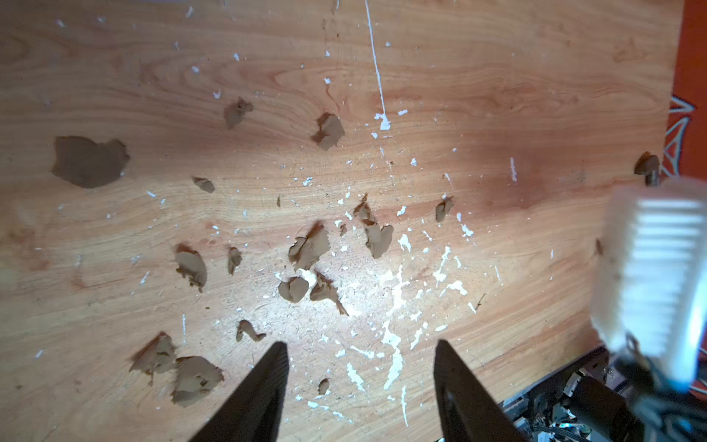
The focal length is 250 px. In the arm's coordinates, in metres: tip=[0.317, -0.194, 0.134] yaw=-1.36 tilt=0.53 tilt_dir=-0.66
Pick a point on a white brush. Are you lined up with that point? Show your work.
White brush: pixel (649, 300)
Going straight down, the gripper lands at: (300, 263)
Error right in the picture ≈ 0.145 m
Error up in the picture ≈ 0.006 m (measured in the arm's xy plane; from this camera angle, the point appears below the landing spot)
Picture right, in the arm's axes = (cos(yaw), sin(yaw)) = (cos(-1.36), sin(-1.36)) = (0.209, -0.978)
Picture up, in the arm's axes = (-sin(yaw), cos(yaw)) = (0.978, 0.209)
Move = error right * picture right + error up * picture up = 0.145 * (0.209, -0.978) + 0.006 * (0.978, 0.209) = (0.036, -0.141) m
Target = tip + move = (0.317, -0.194) + (0.036, -0.141) = (0.353, -0.335) m
Length of the move = sqrt(0.036^2 + (-0.141)^2) = 0.146 m
Lined up (within 0.02 m)? 0.146 >= 0.02, so no
